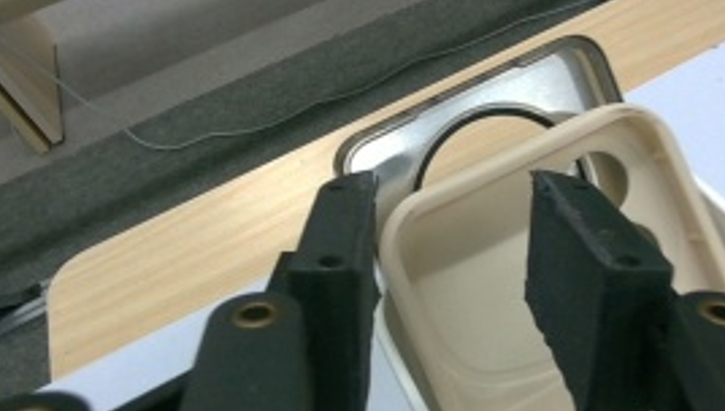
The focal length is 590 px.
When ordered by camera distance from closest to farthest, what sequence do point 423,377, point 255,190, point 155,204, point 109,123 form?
point 423,377 → point 255,190 → point 155,204 → point 109,123

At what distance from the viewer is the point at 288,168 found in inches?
14.64

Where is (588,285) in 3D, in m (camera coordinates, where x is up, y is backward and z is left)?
(-0.011, -0.077, -0.030)

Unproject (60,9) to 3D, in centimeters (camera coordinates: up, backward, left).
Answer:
(68.0, -207.0, 103.9)

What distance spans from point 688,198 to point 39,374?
4.223ft

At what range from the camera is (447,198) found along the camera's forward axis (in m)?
0.142

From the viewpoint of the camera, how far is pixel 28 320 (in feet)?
4.142

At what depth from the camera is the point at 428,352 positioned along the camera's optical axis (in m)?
0.141

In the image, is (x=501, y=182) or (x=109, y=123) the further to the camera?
(x=109, y=123)

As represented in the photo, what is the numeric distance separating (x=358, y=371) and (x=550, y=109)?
4.19 inches

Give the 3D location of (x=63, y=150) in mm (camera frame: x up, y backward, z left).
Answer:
(145, -1567, 770)

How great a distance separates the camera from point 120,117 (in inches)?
62.75

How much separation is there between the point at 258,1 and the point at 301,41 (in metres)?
0.301

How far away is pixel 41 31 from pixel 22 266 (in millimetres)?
905

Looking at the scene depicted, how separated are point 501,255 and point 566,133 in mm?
35

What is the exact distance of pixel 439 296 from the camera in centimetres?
14.8

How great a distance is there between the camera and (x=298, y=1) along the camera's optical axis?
175.3 cm

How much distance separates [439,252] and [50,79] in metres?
1.848

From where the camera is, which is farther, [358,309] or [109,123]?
[109,123]

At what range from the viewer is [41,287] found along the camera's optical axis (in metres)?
1.289

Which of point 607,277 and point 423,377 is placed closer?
point 607,277

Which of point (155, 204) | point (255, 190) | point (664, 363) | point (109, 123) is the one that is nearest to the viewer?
point (664, 363)

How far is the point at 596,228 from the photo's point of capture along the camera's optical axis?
0.082 meters
